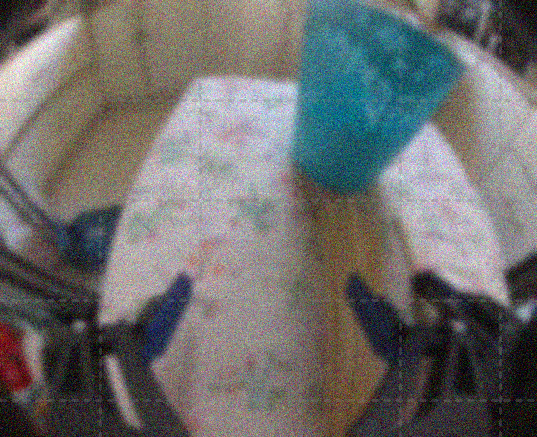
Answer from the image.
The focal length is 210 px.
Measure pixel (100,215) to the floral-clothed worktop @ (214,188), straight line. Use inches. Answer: 27.4
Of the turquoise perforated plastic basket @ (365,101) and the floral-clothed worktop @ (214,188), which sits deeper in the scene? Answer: floral-clothed worktop
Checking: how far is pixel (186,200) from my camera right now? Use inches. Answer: 6.4
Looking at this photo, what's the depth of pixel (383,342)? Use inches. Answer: 2.5
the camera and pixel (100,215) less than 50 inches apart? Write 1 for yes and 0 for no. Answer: 1
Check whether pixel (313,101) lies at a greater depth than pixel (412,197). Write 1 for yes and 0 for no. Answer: 0
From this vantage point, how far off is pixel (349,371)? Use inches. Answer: 4.2
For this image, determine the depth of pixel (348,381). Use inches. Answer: 4.0
